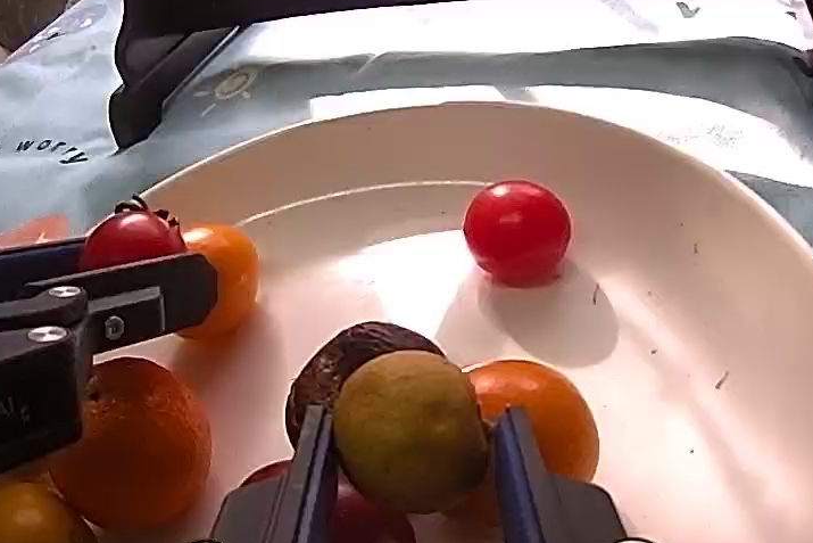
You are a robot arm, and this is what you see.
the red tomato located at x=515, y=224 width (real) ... 3.0 cm
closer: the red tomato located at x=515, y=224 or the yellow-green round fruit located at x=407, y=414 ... The yellow-green round fruit
